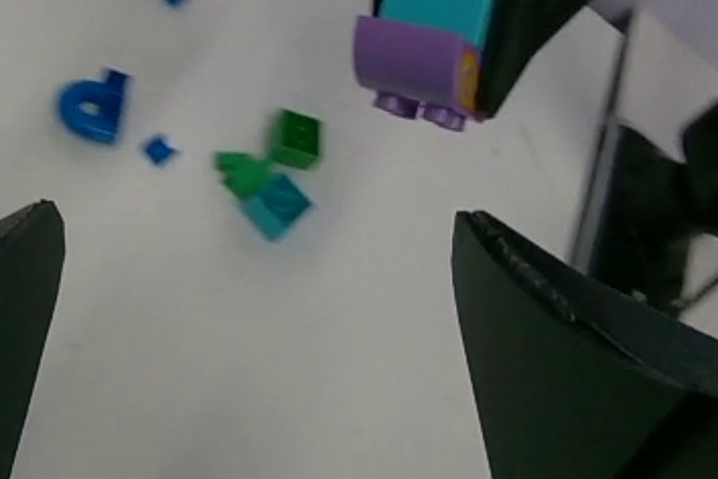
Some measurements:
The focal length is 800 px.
<question>Of the gripper's left or right sides in the wrist camera view, which one has the teal brick at (453, 3)?</question>
<answer>right</answer>
<question>In a depth map from this camera where larger values mean farther, would the teal brick at (453, 3) have a larger value than the green brick at (295, 132)?</question>
<answer>no</answer>
<question>If the rule is 'grab the teal brick at (453, 3) unless it is closer to the camera than the green brick at (295, 132)', should the teal brick at (453, 3) be grabbed?</question>
<answer>no</answer>
<question>If the photo is revealed on screen with an upward wipe, which of the teal brick at (453, 3) or the green brick at (295, 132) shows up first?</question>
<answer>the green brick</answer>
<question>If the teal brick at (453, 3) and the green brick at (295, 132) exchange spots in this image, where does the green brick at (295, 132) sit relative to the teal brick at (453, 3), left or right?</question>
<answer>right</answer>
